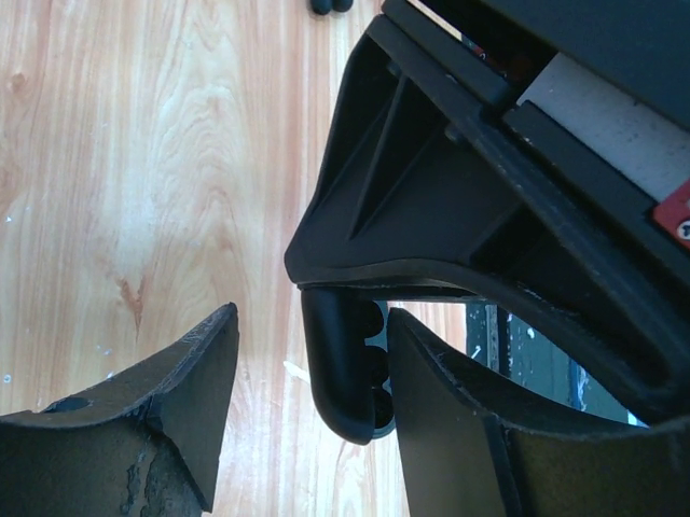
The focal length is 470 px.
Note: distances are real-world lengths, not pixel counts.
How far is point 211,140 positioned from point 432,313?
0.17m

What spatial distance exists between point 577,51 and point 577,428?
5.0 centimetres

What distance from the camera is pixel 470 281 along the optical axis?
0.08m

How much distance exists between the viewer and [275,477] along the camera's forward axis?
23.7 centimetres

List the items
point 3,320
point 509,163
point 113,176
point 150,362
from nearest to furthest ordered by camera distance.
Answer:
1. point 509,163
2. point 150,362
3. point 3,320
4. point 113,176

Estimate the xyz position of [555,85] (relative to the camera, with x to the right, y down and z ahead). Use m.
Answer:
(0.031, -0.025, 0.070)

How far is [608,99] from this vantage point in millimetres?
64

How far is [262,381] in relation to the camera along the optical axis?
240 millimetres

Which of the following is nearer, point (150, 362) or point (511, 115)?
point (511, 115)

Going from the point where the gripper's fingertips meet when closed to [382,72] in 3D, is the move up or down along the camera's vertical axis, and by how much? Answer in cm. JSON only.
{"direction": "up", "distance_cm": 6.4}

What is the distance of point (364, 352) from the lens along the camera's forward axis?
150 mm

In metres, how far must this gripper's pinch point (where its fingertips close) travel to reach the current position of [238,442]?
0.12

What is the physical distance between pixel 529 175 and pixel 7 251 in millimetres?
215

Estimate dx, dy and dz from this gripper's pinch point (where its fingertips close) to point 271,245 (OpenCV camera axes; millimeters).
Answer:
(-30, -26, 103)

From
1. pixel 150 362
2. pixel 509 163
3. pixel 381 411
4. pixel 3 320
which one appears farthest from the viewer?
pixel 3 320

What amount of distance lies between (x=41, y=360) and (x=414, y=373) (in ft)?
0.57

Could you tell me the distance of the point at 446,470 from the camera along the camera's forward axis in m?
0.09

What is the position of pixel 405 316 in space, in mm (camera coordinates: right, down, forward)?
(17, 17, 136)

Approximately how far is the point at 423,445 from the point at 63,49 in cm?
23.6

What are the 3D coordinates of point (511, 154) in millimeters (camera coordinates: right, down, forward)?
(25, -16, 73)

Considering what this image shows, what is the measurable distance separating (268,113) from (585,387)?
0.29 meters

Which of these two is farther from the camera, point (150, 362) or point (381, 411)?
point (381, 411)

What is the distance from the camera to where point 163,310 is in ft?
0.73

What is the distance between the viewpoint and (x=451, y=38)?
0.291 ft

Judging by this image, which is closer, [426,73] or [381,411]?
[426,73]

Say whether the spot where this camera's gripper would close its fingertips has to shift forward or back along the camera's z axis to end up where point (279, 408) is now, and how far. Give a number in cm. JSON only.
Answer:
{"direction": "forward", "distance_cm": 9.4}

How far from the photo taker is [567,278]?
7.2 centimetres
